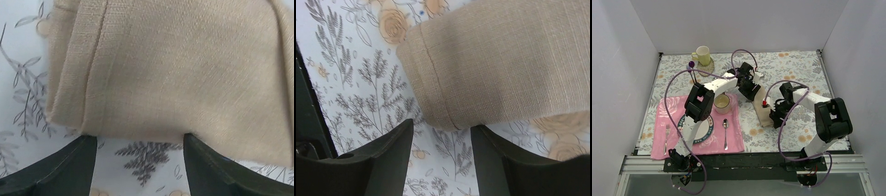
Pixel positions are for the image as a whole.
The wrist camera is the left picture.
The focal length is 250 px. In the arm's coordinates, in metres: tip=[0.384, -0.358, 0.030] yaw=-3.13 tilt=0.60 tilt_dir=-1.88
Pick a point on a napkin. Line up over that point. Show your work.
Napkin: pixel (184, 62)
Spot straight below the gripper: (138, 138)
Gap right in the picture ≈ 0.023 m
Gap up in the picture ≈ 0.046 m
Picture right, in the arm's axes = (cos(yaw), sin(yaw)) = (cos(-3.13), sin(-3.13)) = (-1.000, -0.012)
Picture up, in the arm's axes = (-sin(yaw), cos(yaw)) = (0.012, -1.000)
Move = gap right · picture right + gap up · picture up = 0.023 · (-1.000, -0.012) + 0.046 · (0.012, -1.000) = (-0.022, -0.046) m
Goal = tip + move = (0.384, -0.358) + (-0.022, -0.046) = (0.362, -0.404) m
Length of the move = √((-0.022)² + (-0.046)²) = 0.051 m
Already lined up (within 0.02 m)? 0.051 ≥ 0.02, so no
